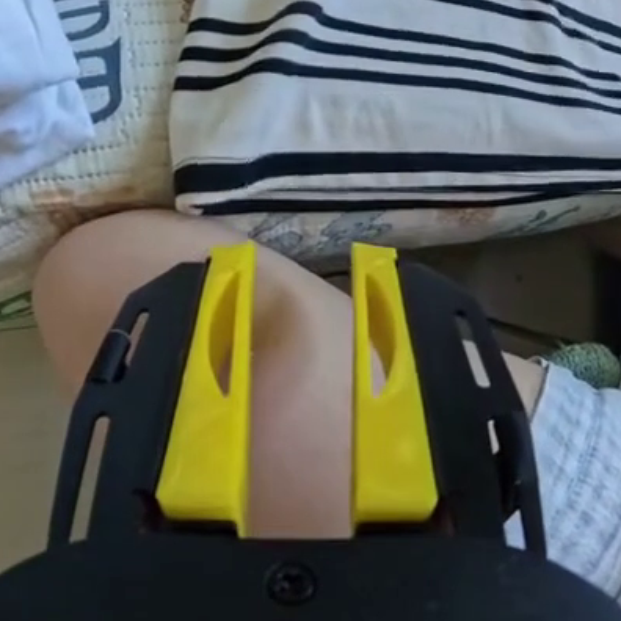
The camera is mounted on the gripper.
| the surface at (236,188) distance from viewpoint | 21.6 cm |
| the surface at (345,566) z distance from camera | 5.4 cm |
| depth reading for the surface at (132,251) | 19.1 cm |
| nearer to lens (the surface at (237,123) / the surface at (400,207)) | the surface at (237,123) |
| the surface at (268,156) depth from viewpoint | 21.9 cm |
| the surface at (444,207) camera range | 29.0 cm |
